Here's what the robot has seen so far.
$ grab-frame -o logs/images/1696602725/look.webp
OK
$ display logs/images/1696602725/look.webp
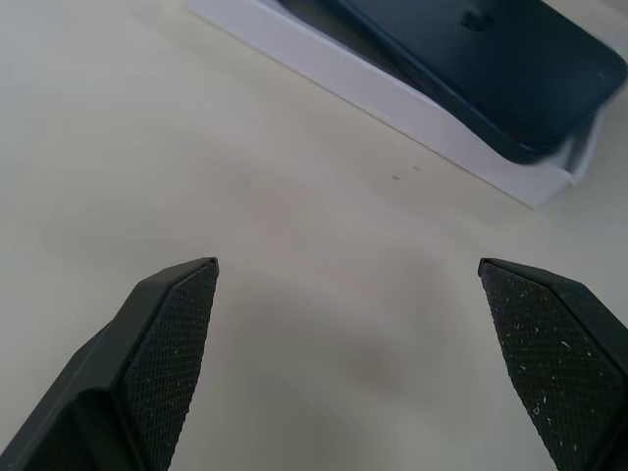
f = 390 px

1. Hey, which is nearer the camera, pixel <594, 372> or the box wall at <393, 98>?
pixel <594, 372>
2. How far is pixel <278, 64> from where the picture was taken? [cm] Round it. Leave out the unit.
18
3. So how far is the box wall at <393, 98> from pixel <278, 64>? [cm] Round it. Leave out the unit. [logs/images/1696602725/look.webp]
6
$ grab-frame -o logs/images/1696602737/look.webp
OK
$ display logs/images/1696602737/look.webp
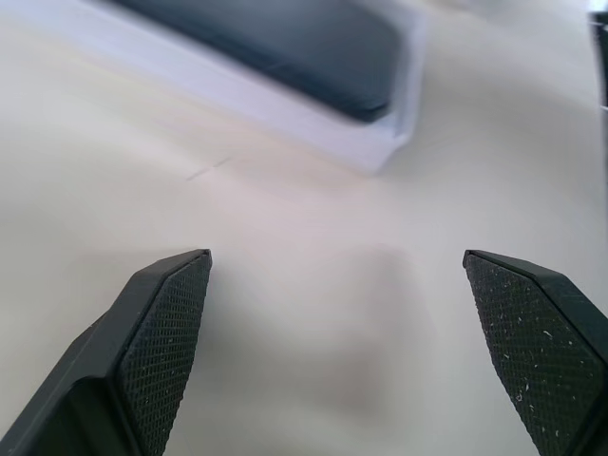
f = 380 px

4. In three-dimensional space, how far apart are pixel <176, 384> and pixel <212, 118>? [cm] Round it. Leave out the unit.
9
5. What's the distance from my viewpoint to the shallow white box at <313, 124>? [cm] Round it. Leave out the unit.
13
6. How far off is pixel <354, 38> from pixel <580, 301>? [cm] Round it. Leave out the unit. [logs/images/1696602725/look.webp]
12
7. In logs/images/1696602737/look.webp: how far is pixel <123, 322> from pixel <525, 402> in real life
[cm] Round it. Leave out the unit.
8
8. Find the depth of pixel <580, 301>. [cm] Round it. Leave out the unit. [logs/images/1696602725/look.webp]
7
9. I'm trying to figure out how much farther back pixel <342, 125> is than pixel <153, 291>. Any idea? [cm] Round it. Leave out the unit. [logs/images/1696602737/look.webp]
6
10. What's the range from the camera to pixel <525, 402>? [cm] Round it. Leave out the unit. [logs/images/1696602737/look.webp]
7
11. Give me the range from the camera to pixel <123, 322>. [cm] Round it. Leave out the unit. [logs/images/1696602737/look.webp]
6
